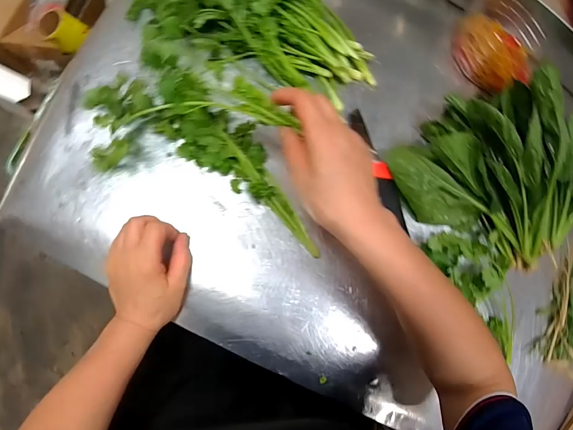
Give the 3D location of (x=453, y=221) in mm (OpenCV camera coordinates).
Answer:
(210, 3, 425)

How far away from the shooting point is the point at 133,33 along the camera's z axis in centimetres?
42.9

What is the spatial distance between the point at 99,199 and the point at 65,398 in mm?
231

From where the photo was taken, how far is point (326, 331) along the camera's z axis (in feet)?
1.275

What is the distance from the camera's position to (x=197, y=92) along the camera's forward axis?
0.321m

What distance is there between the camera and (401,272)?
289mm

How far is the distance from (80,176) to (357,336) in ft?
1.231

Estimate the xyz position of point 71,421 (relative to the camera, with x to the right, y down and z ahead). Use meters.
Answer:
(-0.169, 0.174, 0.234)

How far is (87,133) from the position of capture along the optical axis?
1.329ft

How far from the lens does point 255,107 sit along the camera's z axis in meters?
0.330

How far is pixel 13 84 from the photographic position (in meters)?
0.835

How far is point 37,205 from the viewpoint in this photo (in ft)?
1.246

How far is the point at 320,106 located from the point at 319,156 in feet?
0.157

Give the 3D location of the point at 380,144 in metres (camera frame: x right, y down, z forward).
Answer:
(0.115, -0.082, 0.428)

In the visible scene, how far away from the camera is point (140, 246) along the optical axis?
34.1cm
